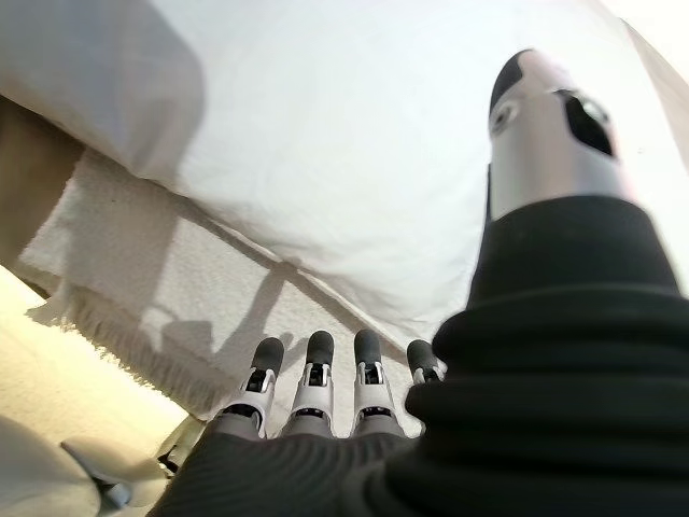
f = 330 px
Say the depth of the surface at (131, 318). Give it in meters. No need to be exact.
Roughly 0.28 m.

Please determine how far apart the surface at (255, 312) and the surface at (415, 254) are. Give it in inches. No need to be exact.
Somewhere around 6 in.

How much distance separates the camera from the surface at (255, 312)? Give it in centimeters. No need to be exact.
Looks like 28 cm.

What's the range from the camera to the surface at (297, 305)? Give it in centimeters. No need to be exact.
Depth: 28 cm.

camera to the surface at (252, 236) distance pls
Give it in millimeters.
The surface at (252, 236) sits about 269 mm away.

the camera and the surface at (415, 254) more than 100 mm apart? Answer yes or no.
Yes.

